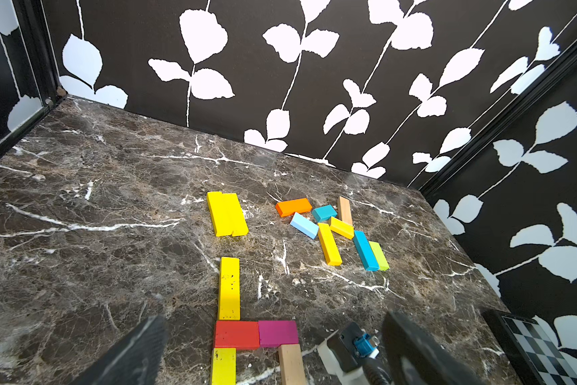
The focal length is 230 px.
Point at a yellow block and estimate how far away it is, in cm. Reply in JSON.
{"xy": [328, 243], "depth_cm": 47.7}
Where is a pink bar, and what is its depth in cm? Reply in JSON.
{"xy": [279, 331], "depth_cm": 32.3}
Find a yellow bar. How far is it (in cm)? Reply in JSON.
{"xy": [230, 264], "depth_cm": 36.3}
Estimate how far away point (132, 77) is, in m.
0.528
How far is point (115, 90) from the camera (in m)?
0.541
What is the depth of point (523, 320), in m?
0.528
